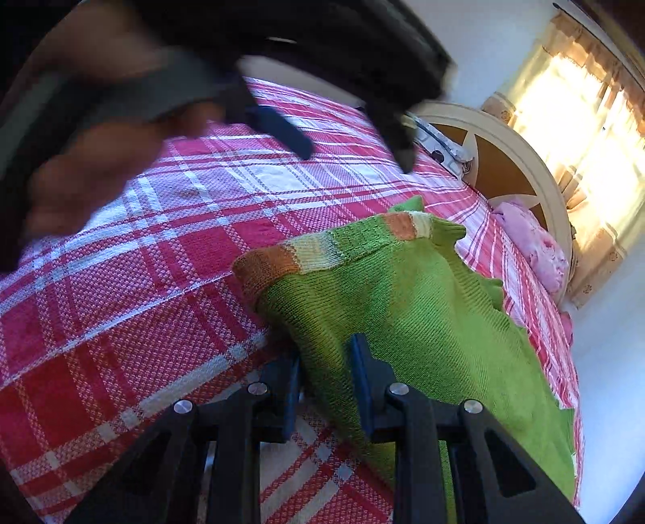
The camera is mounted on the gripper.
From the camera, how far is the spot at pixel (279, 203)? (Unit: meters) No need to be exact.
~0.19 m

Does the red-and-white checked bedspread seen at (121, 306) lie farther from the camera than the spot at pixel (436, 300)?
no

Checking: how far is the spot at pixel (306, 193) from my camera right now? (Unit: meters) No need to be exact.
~0.22 m

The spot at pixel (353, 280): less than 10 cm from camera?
no

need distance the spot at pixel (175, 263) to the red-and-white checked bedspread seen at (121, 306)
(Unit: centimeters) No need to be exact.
~4 cm

